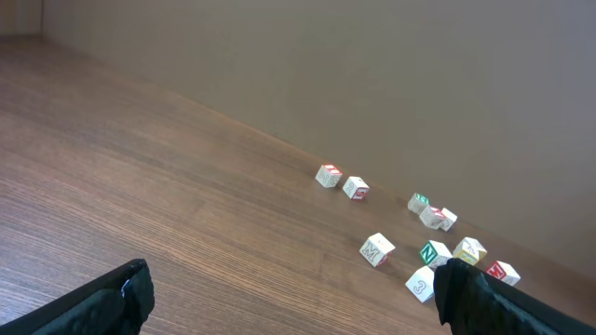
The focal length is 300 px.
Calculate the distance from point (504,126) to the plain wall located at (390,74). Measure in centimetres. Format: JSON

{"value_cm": 24.4}

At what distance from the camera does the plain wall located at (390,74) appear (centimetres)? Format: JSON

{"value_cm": 55.9}

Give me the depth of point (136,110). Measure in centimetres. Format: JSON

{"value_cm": 47.5}

